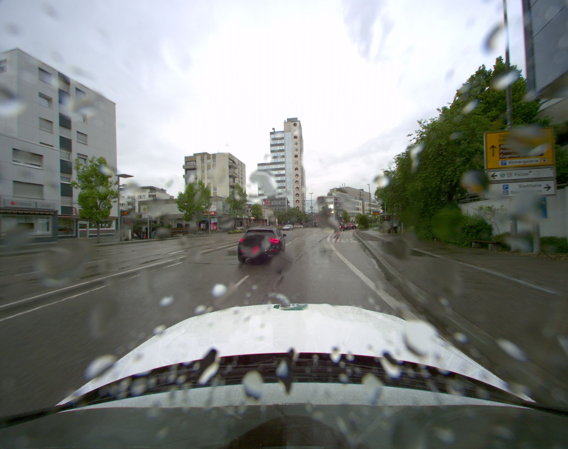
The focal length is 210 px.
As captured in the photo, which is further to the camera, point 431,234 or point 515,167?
point 431,234

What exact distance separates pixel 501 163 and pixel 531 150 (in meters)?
1.17

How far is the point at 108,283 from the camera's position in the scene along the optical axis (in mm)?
5272

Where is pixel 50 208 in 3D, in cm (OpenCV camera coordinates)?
(-2273, -138, 2034)

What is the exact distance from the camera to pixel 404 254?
9752 mm

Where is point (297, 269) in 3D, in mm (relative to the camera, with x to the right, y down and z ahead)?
(309, 1552, 7301)

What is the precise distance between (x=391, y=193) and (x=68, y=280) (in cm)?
1985

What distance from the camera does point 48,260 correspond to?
29.8ft

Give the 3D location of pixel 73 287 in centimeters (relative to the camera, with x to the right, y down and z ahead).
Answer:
(-506, 151, 502)

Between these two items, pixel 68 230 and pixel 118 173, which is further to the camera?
pixel 68 230

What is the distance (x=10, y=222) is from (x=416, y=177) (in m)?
34.3

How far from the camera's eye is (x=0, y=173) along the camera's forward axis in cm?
1723

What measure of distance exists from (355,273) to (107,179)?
1016 inches

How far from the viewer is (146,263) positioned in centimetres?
813

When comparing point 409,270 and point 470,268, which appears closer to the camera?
point 409,270

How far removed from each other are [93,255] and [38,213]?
52.6 feet

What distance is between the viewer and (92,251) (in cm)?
1221

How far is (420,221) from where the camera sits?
17491 millimetres

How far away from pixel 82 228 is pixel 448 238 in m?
39.3

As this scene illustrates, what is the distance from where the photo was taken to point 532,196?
8835 millimetres

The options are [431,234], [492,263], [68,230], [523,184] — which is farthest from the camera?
[68,230]

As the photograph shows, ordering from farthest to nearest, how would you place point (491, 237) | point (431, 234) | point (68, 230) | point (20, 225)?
point (68, 230)
point (20, 225)
point (431, 234)
point (491, 237)

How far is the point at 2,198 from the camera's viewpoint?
1731 centimetres
